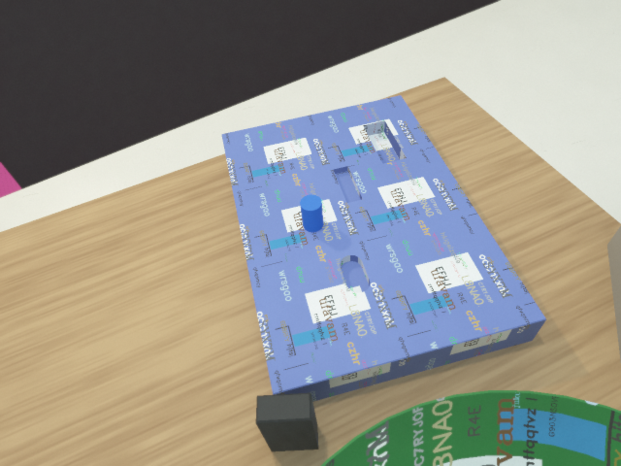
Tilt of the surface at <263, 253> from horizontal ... 0 deg
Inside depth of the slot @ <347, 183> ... 0.5 centimetres
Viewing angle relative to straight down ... 39 deg
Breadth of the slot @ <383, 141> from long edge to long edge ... 1.8 centimetres
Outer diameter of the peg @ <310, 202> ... 1.3 centimetres
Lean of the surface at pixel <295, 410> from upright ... 90 deg
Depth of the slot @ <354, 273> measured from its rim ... 0.6 centimetres
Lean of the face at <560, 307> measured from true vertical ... 90 deg
